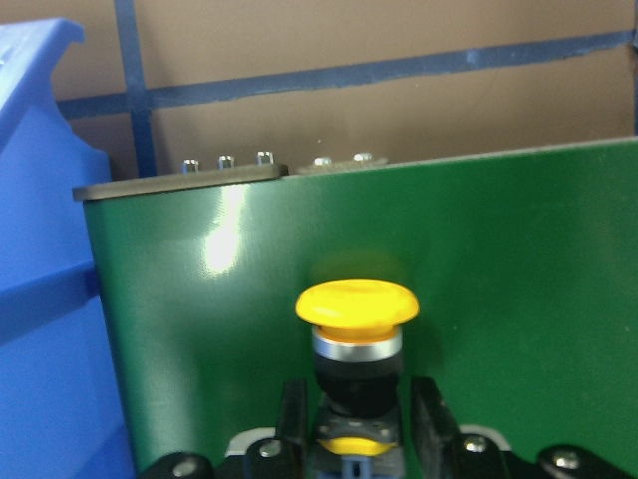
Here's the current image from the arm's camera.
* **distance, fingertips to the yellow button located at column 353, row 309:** 0.042 metres
